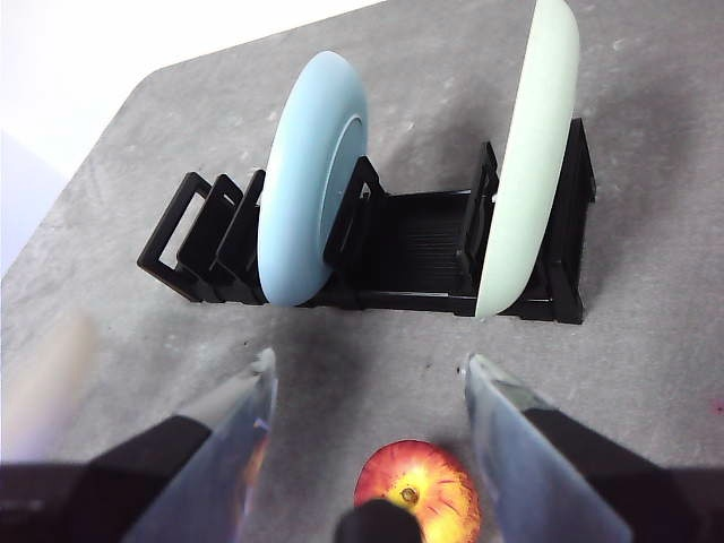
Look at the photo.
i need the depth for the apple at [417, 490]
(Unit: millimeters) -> 286 mm.
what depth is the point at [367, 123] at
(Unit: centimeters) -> 42 cm.
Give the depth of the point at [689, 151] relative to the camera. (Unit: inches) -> 15 in.
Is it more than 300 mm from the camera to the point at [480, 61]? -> Yes.
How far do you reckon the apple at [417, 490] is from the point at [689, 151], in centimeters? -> 32 cm.
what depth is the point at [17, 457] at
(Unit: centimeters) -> 55 cm.
